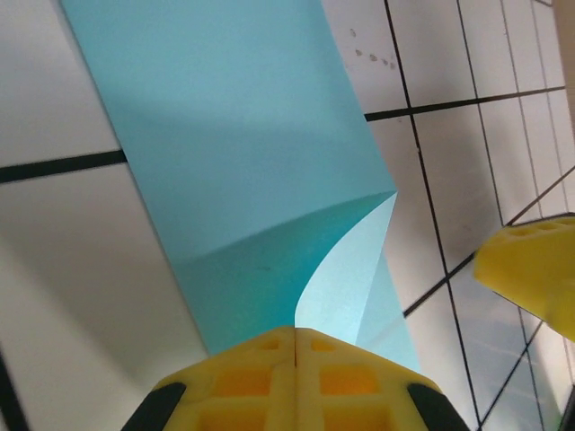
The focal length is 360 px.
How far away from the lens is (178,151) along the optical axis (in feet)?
0.359

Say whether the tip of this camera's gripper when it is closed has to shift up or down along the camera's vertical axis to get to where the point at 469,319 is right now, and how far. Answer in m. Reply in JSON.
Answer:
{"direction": "down", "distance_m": 0.031}

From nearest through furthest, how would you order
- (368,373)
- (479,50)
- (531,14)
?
(368,373) → (479,50) → (531,14)

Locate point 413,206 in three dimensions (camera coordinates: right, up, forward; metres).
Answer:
(0.070, 0.006, 0.193)

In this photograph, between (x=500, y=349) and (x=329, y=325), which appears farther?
(x=500, y=349)

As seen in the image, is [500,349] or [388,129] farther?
[500,349]

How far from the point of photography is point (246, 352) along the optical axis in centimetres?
7.7

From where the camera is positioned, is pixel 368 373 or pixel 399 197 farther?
pixel 399 197

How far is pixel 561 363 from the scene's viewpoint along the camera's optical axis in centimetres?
34.1

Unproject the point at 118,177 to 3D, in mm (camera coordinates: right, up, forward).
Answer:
(-46, 11, 98)

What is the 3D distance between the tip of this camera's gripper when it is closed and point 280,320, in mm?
36

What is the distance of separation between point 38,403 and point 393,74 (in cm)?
19.9

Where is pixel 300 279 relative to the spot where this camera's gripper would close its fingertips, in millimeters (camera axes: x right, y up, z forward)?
(4, 10, 43)

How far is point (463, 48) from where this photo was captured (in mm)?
253

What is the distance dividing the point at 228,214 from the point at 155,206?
0.96 inches

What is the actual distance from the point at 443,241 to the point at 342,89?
0.111m

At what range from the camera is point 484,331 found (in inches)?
9.36

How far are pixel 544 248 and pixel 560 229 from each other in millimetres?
13

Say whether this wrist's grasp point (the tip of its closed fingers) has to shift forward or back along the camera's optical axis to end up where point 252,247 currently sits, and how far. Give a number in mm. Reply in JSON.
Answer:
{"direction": "forward", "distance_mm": 30}

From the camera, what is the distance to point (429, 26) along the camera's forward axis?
22.3 centimetres

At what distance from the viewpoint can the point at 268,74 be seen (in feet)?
0.442

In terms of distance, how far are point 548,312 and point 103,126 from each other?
0.188m

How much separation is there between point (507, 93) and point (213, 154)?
0.300m

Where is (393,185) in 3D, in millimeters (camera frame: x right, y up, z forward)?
(55, 16, 182)

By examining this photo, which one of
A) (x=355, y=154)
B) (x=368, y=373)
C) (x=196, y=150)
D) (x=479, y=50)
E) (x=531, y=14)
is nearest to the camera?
(x=368, y=373)

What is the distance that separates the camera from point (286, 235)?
0.440 feet

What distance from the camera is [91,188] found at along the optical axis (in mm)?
93
